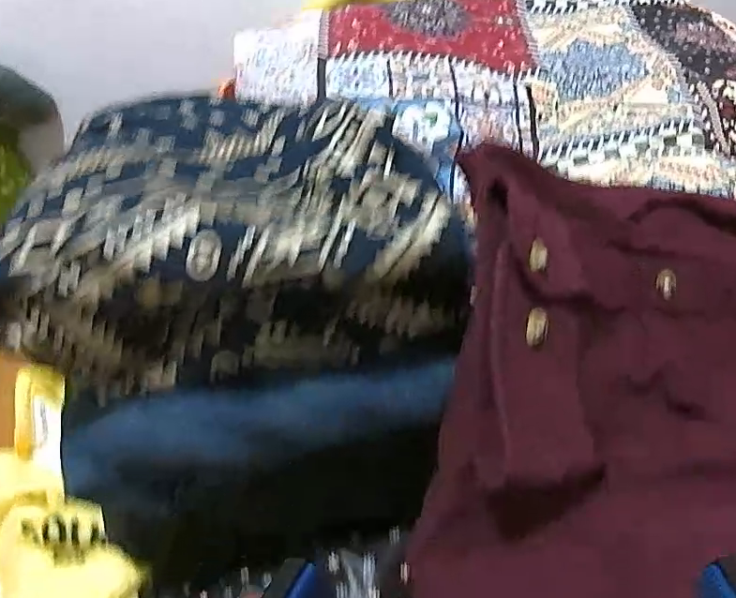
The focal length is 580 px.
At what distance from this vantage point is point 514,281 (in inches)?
8.66

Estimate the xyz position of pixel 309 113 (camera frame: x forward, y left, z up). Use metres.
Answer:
(0.308, 0.036, 0.102)

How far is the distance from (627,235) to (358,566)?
0.21m

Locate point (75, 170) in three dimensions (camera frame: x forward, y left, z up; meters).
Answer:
(0.220, 0.126, 0.059)

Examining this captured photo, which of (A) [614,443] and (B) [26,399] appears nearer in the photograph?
(A) [614,443]

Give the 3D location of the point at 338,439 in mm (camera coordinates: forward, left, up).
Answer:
(232, 13, -56)

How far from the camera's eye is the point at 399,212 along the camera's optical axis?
21.0 cm

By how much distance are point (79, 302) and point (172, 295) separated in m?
0.04

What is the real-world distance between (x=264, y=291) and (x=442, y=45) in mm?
522

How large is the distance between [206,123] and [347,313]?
0.16 meters

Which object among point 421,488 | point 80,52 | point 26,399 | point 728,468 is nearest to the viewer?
point 728,468

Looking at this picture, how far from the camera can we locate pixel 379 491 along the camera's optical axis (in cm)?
25.8

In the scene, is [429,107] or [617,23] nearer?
[429,107]

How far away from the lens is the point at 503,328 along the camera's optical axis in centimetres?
21.3

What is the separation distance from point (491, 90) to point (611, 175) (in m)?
0.22

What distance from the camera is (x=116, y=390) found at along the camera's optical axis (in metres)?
0.22

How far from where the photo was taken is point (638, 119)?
0.50 m

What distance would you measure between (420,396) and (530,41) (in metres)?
0.57

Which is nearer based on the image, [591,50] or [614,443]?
[614,443]

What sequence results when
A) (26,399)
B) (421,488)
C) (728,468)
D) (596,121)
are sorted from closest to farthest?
(728,468) → (421,488) → (26,399) → (596,121)

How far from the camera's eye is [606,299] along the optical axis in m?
0.24

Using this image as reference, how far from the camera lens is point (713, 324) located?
0.24 m

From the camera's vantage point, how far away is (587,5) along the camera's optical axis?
2.230 feet
